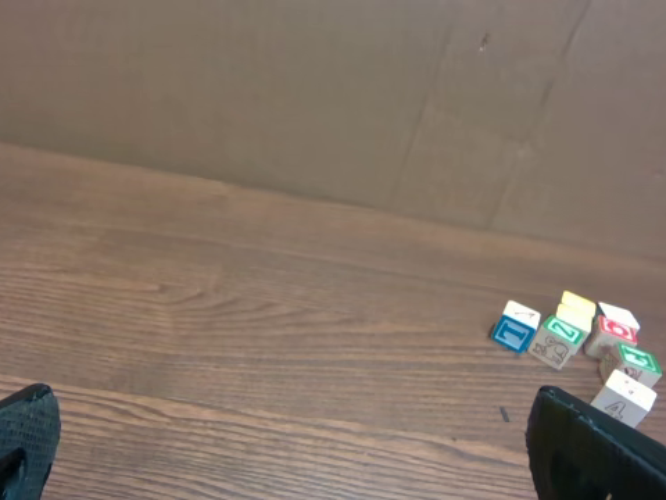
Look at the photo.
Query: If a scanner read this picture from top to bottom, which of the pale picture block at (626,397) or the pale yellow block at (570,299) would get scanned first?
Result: the pale yellow block
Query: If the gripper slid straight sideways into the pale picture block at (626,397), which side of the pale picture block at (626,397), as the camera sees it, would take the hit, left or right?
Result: left
